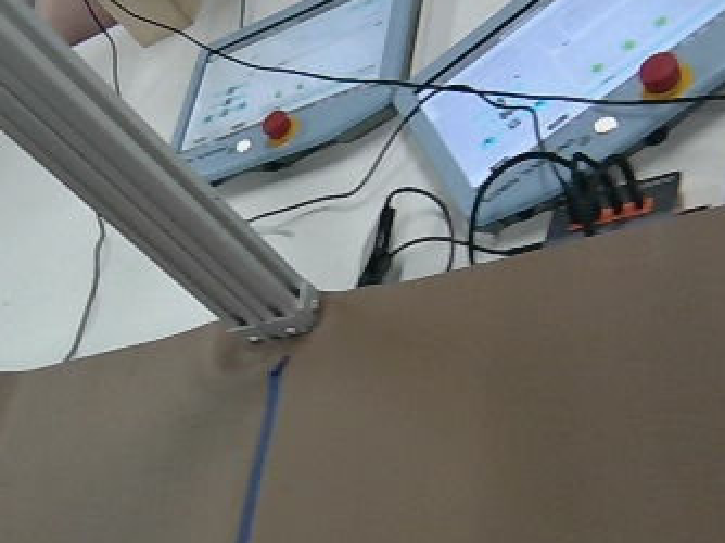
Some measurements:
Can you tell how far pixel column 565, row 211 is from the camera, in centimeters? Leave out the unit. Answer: 74.3
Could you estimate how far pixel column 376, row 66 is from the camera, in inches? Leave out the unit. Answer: 39.3
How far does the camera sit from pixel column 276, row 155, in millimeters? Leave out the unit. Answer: 1008
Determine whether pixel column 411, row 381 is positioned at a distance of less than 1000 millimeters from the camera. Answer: Yes.
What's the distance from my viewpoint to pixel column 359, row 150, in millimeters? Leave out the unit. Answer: 985
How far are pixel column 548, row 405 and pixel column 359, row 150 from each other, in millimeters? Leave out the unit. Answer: 460
